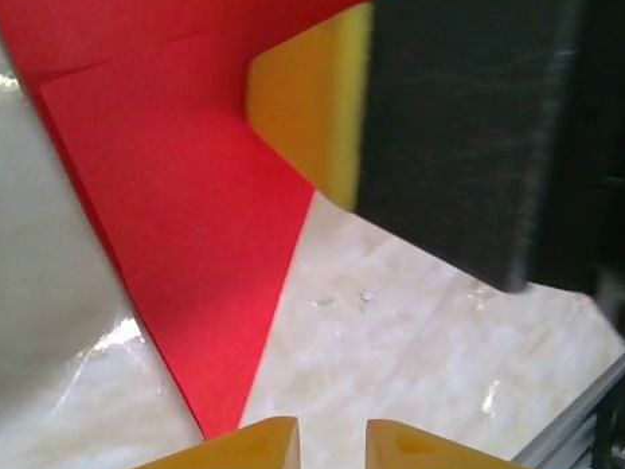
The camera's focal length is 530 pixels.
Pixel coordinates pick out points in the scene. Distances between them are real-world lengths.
As the crow flies, point (397,378) to point (207,350) is 7.8 centimetres.
The actual distance between point (96,136) and point (460,243) is close to 7.0 centimetres.
Point (397,378) is at a depth of 17.9 centimetres.
Comparing point (481,116) and point (207,350), the smaller distance from the camera belongs to point (481,116).
In this photo, of point (387,250) and point (460,243), the more distant one is point (387,250).
